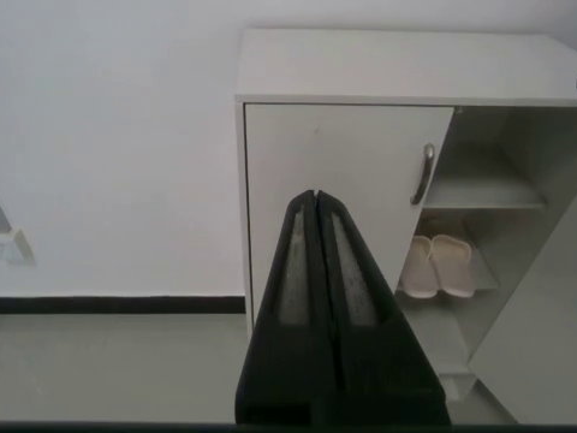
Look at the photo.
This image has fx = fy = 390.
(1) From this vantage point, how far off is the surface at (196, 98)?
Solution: around 60.4 cm
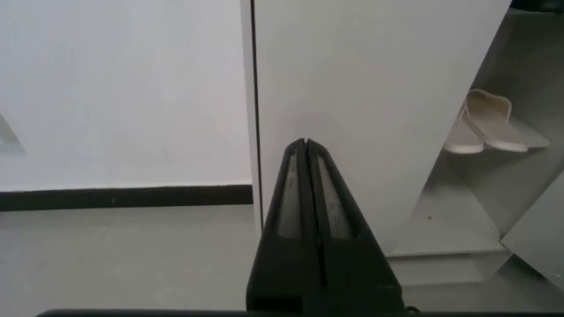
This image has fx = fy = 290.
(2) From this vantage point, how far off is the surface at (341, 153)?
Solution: around 29.9 cm
